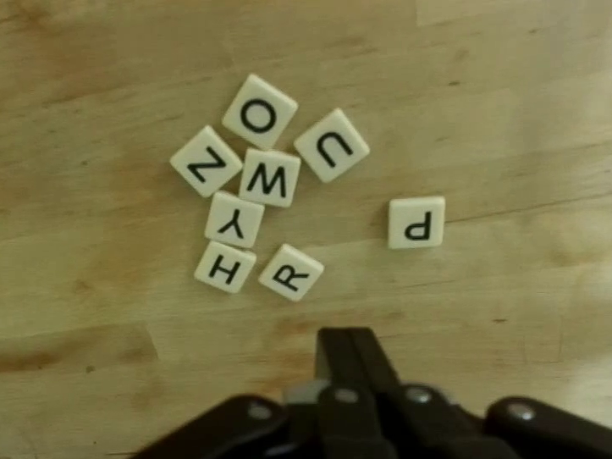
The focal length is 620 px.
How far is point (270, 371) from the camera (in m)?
0.271
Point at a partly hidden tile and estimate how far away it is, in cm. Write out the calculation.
Position in the image: (332, 146)
Endpoints: (307, 165), (355, 129)
Size in the image = √((355 - 307)² + (165 - 129)²) = 60 px
True size ≈ 1.9 cm
Distance from the camera = focal length · true size / size in the image = 620 · 1.9 / 60 = 19.6 cm
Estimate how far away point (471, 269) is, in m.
0.234
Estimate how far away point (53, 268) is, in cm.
24.9
